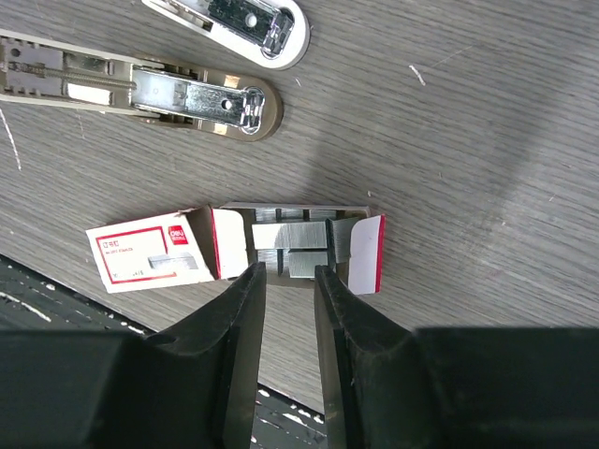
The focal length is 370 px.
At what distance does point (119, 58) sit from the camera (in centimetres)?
14.3

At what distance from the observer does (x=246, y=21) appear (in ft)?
0.479

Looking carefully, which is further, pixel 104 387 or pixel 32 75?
pixel 32 75

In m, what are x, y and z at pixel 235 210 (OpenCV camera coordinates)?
(-0.027, -0.008, 0.168)

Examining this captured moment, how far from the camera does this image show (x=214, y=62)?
16.4 centimetres

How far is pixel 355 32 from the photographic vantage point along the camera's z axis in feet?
0.482

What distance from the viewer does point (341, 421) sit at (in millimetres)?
68

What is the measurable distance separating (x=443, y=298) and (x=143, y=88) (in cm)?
16.1

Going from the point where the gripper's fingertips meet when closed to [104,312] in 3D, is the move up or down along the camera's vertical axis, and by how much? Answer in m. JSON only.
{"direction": "down", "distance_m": 0.034}

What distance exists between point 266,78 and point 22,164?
0.509 ft

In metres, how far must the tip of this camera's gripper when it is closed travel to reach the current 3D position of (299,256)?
0.019

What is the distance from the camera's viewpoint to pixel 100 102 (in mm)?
147

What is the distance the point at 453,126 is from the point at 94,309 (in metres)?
0.224

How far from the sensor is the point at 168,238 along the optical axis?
0.582ft

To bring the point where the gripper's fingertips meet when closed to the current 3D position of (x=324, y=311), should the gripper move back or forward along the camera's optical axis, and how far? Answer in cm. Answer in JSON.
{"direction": "back", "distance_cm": 5.2}

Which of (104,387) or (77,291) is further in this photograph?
(77,291)

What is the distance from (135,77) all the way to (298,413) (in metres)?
0.190

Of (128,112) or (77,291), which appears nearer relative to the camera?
(128,112)

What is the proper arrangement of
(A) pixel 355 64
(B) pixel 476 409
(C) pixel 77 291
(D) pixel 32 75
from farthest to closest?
(C) pixel 77 291
(A) pixel 355 64
(D) pixel 32 75
(B) pixel 476 409

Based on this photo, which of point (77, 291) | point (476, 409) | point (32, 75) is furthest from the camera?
point (77, 291)

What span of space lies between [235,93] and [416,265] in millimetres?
109

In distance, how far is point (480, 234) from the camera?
156 mm

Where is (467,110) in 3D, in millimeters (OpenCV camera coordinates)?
(68, -47, 144)

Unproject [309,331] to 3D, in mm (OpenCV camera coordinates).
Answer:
(8, 53, 191)

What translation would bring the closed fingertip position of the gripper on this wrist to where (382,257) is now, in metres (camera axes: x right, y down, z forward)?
(0.040, -0.005, 0.007)

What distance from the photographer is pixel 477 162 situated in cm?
14.8

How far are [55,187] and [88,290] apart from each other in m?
0.064
